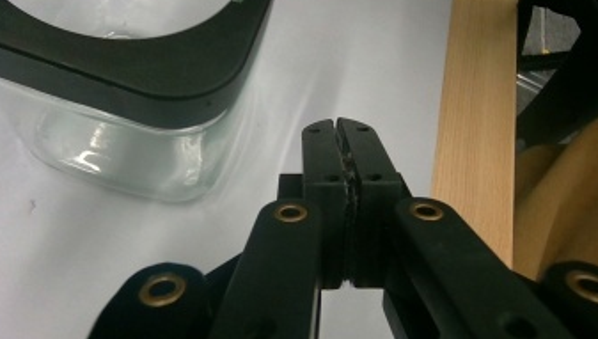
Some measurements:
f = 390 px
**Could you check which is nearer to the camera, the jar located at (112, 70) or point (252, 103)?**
The jar located at (112, 70) is nearer the lens.

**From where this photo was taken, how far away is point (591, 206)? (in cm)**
Approximately 22.9 centimetres.

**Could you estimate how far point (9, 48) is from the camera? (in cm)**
About 7.2 centimetres from the camera.

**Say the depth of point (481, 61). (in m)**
That's 0.253 metres.

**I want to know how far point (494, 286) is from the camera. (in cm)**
Roughly 5.6 centimetres.

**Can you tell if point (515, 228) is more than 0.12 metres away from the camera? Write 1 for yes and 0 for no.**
1

